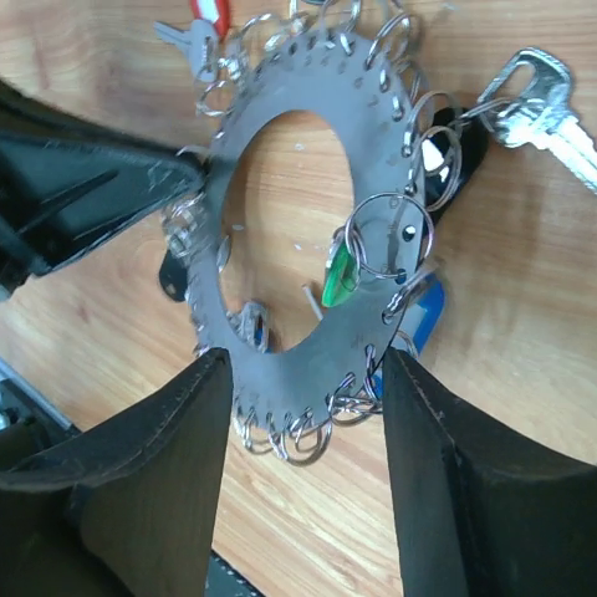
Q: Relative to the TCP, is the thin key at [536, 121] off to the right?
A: yes
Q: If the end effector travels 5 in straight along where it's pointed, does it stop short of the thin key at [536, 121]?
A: no
